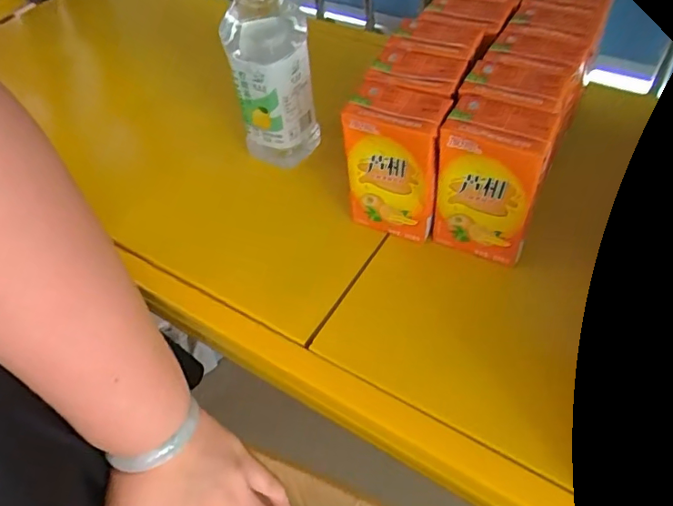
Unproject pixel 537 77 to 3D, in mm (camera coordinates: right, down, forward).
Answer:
(131, -114, 333)

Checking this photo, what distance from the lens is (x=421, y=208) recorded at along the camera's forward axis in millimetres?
376

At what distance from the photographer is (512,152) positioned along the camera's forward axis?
30.4 centimetres

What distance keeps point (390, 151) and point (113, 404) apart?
0.229 m

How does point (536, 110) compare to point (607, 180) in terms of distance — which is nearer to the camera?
point (536, 110)

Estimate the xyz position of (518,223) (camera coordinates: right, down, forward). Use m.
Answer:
(0.123, -0.020, 0.345)

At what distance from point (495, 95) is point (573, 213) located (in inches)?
12.17

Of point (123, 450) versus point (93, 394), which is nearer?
point (93, 394)

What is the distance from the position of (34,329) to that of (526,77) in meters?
0.318

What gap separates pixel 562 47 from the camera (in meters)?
0.353

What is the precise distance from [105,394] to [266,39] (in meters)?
0.276

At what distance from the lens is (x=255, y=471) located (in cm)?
33.3

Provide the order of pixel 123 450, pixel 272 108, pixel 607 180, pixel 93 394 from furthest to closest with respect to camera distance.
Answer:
pixel 607 180, pixel 272 108, pixel 123 450, pixel 93 394

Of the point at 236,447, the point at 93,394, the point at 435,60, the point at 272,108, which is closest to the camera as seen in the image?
the point at 93,394

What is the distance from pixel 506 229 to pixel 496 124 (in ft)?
0.252

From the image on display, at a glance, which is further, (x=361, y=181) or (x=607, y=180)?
(x=607, y=180)

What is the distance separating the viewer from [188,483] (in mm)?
310

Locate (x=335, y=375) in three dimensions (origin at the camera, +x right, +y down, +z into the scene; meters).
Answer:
(-0.001, 0.082, 0.345)

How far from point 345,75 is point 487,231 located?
0.393 m

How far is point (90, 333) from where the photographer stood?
0.235 meters

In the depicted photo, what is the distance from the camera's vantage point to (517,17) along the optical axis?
0.388m

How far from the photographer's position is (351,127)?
354 millimetres

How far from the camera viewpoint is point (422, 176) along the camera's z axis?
1.156 ft
